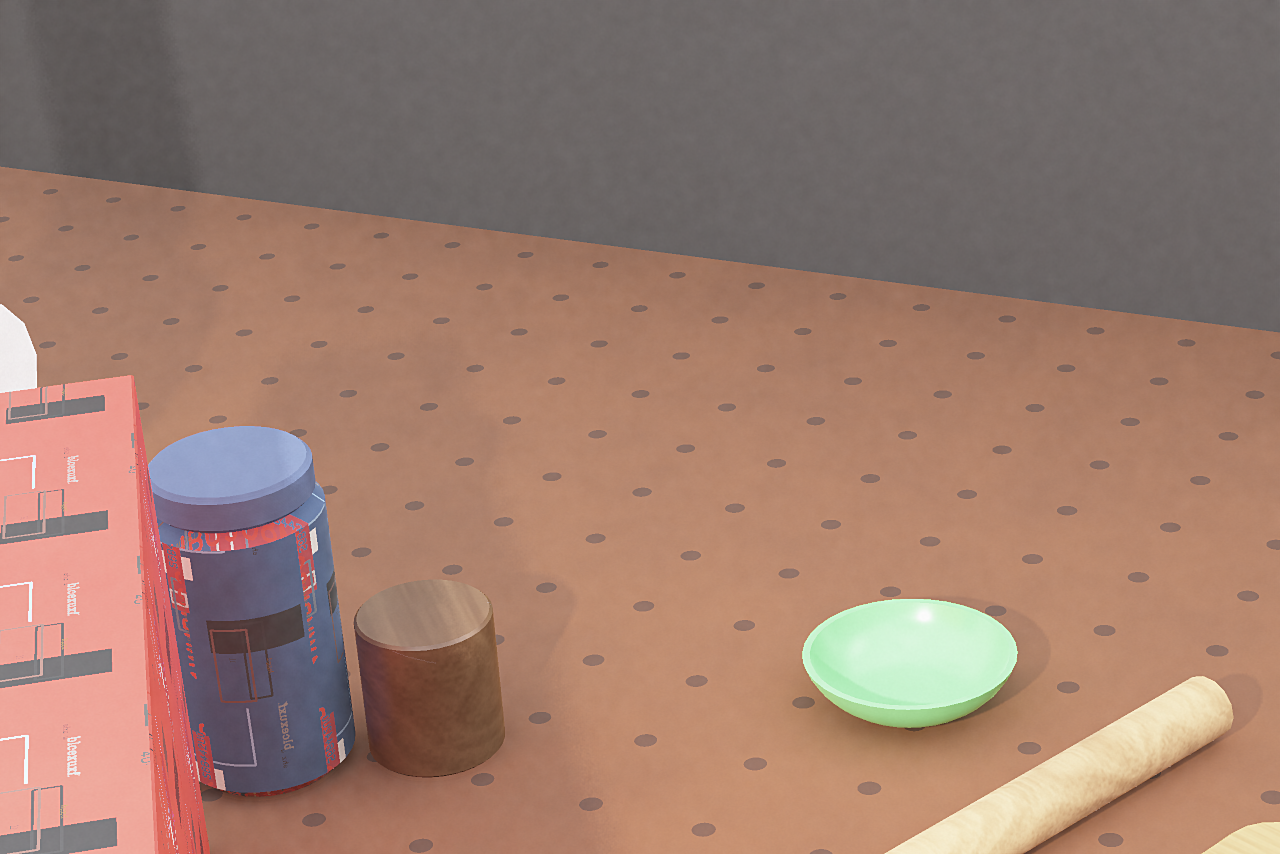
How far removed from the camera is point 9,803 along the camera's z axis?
71.5 cm

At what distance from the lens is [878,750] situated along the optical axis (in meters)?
1.07

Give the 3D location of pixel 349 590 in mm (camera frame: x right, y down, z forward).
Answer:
(-129, 73, 1217)

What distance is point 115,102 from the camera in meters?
1.68

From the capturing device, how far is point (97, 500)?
0.87m

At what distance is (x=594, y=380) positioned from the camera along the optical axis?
139.8 cm

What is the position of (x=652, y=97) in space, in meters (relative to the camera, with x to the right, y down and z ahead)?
(0.007, -0.181, 1.504)

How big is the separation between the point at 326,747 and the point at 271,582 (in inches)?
3.18

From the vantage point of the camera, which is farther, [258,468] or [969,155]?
[969,155]

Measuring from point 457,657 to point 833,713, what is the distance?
0.515ft

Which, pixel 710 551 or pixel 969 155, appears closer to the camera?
pixel 710 551

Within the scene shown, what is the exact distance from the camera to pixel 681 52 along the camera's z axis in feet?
4.87

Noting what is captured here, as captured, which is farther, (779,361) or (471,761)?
(779,361)

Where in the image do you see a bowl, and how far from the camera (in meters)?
[910, 661], 1.124 meters

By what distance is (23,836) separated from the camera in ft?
2.30

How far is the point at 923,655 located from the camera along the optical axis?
3.694ft

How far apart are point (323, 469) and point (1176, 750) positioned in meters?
0.47

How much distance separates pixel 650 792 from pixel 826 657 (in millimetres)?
102

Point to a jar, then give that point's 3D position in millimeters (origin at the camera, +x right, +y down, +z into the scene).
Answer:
[254, 608], at (-145, 68, 1029)
